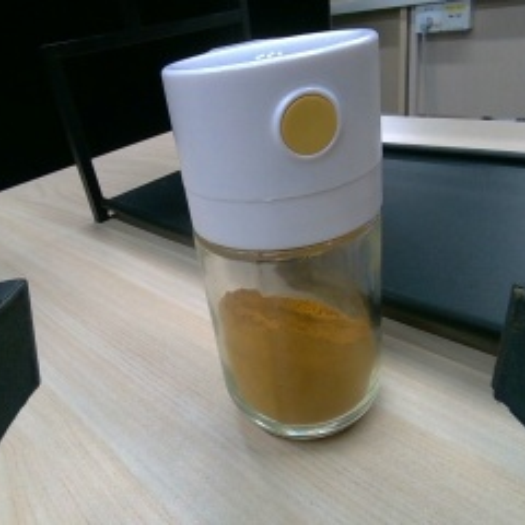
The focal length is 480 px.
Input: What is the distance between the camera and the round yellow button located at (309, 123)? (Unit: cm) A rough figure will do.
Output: 11 centimetres
